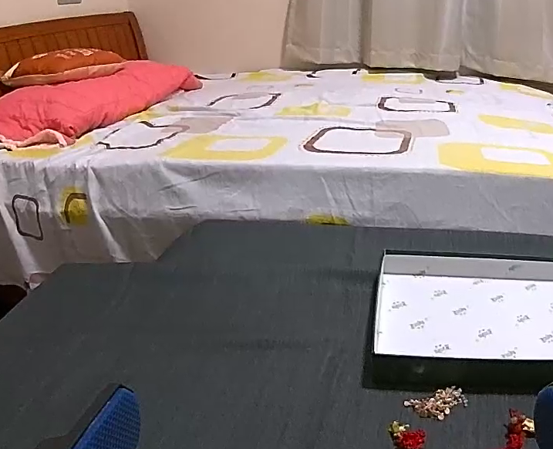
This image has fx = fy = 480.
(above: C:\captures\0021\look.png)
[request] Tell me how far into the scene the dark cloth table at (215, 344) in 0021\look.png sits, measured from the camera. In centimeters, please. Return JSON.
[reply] {"result_cm": 50.2}
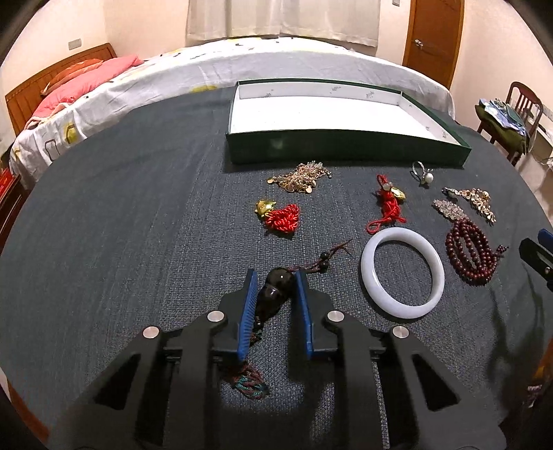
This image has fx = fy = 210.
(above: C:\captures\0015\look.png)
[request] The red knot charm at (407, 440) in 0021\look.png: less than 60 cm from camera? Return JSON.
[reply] {"result": true}
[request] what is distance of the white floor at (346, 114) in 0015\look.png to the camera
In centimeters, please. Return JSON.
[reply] {"result_cm": 28.3}
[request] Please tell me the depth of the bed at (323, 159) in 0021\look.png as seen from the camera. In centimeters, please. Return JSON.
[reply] {"result_cm": 88.4}
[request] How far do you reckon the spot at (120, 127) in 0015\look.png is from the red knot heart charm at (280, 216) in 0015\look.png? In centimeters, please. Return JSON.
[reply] {"result_cm": 39.2}
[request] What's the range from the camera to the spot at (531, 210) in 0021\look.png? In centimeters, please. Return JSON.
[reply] {"result_cm": 72.4}
